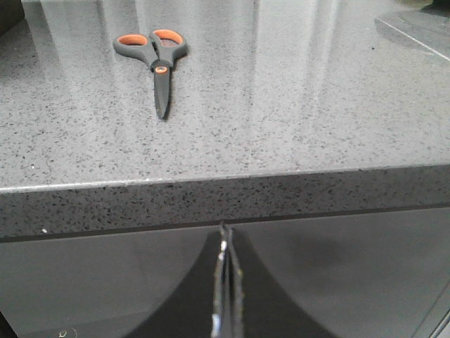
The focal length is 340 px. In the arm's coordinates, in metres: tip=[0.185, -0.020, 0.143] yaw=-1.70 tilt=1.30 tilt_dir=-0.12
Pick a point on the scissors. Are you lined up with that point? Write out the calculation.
Scissors: at (166, 46)
Going straight down, the gripper lands at: (233, 322)
Offset right in the image: about -0.066 m
Offset up in the image: about 0.325 m
Image right, in the arm's axes = (cos(yaw), sin(yaw)) = (cos(-1.70), sin(-1.70)) = (-0.129, -0.992)
Image up, in the arm's axes = (-sin(yaw), cos(yaw)) = (0.992, -0.129)
Move = offset right * image right + offset up * image up = -0.066 * (-0.129, -0.992) + 0.325 * (0.992, -0.129) = (0.331, 0.024) m
New position = tip + move = (0.185, -0.020) + (0.331, 0.024) = (0.516, 0.004) m
Length of the move = sqrt(0.331^2 + 0.024^2) = 0.332 m
Lined up (within 0.02 m)? 0.332 >= 0.02, so no
